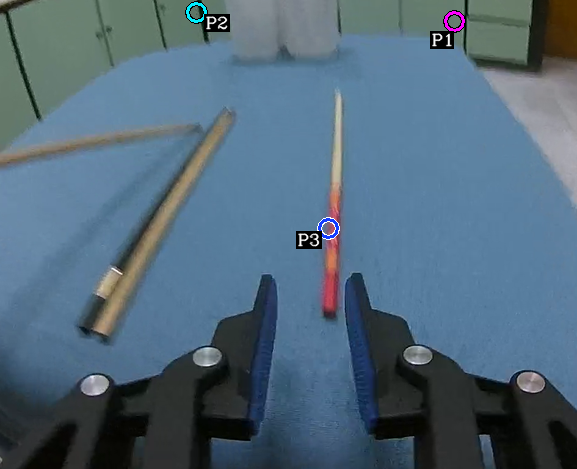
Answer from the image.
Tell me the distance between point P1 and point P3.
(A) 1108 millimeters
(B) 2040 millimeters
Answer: B
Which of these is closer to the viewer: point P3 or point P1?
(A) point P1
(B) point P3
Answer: B
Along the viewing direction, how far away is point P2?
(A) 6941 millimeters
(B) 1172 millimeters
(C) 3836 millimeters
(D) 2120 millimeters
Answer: D
